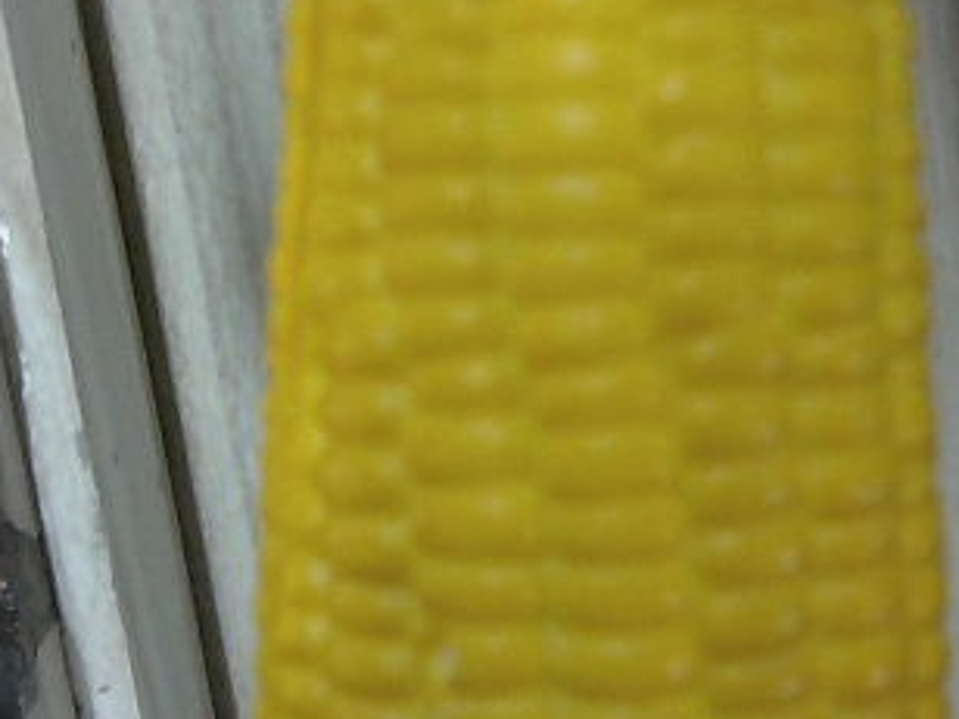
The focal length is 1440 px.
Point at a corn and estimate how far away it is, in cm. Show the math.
Location: (599, 673)
Edges: (281, 208), (916, 208)
Span in pixels = 916 − 281 = 635 px
True span ≈ 5.0 cm
Distance from the camera = focal length × true span / span in pixels = 1440 × 5.0 / 635 = 11.3 cm
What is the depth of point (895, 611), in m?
0.109
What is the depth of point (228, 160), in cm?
23.7
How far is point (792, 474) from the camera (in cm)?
10.6
